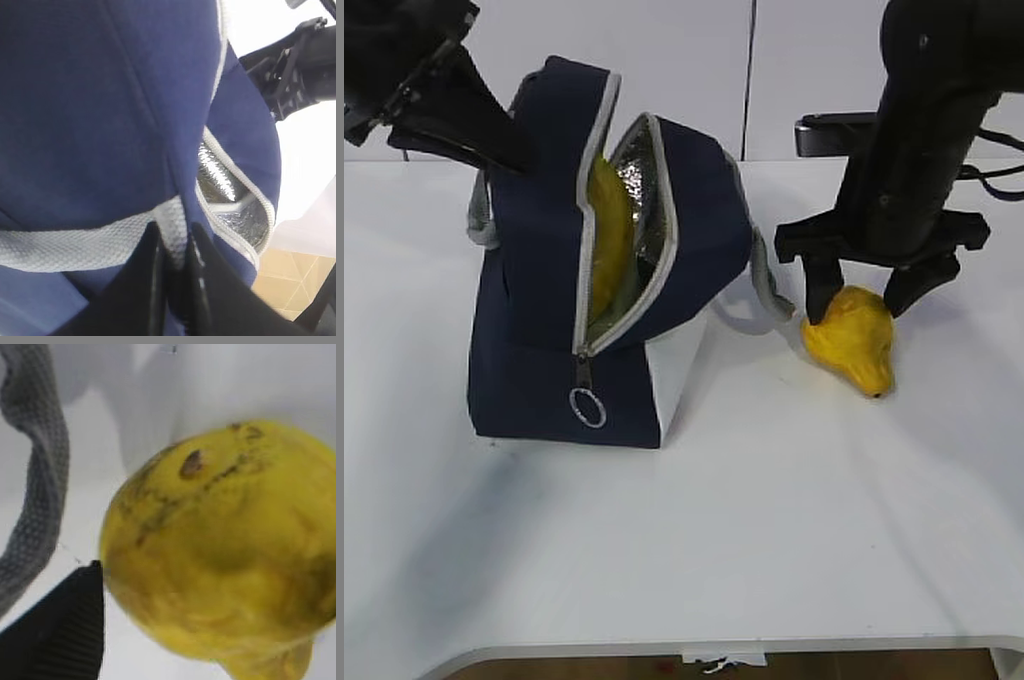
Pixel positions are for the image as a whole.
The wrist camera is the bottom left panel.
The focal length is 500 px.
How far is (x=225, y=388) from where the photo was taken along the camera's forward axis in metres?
0.168

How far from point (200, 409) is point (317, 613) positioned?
8.3cm

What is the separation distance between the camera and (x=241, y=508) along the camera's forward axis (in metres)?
0.120

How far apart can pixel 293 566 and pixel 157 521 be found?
0.034m

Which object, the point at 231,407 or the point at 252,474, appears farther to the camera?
the point at 231,407

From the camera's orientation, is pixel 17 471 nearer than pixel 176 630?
No

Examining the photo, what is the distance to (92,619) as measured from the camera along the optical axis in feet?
0.370

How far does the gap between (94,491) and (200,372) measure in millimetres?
56

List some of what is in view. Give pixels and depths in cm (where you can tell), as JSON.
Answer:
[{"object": "strap", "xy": [34, 461]}, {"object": "pear", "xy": [230, 536], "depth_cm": 11.7}]

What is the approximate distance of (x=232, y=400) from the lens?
16.9cm

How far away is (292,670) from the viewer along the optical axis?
15.2cm

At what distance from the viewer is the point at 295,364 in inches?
6.39

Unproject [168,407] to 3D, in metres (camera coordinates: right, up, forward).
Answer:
(0.000, 0.036, 0.173)

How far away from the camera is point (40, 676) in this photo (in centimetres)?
8.7

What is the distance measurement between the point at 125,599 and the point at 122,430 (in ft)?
0.229

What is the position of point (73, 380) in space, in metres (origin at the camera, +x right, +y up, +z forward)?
(-0.032, 0.045, 0.176)

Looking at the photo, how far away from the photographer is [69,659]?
0.330 feet
